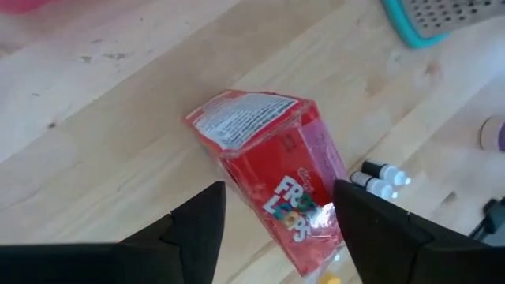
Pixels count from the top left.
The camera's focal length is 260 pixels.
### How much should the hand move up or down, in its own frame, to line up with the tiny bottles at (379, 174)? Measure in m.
0.057 metres down

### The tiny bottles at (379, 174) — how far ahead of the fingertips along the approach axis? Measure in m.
~0.126 metres

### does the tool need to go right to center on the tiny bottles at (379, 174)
Yes

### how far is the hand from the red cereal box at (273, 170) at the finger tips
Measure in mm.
~20 millimetres

